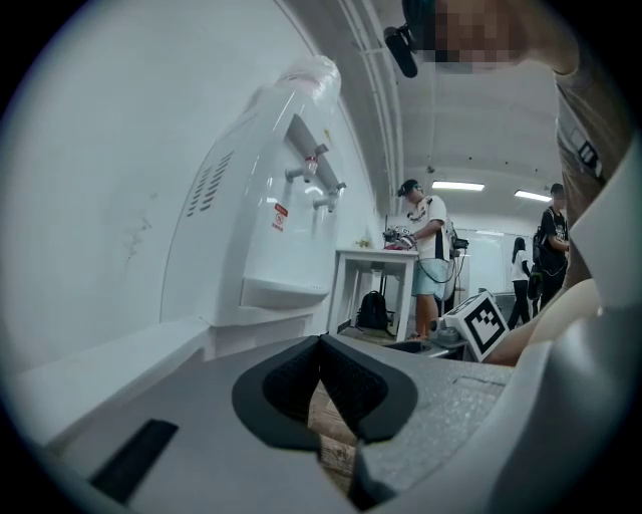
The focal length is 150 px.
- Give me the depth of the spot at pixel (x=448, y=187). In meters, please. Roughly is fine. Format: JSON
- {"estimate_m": 2.64}
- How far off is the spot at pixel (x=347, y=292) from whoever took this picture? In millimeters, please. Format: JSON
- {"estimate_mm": 1471}
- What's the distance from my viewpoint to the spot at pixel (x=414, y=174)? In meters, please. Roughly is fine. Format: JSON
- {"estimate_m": 3.28}
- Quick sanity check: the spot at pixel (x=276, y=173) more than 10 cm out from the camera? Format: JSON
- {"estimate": true}
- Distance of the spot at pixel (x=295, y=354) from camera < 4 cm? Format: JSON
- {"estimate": false}
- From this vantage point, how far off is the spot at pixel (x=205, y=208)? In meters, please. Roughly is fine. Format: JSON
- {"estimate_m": 0.21}
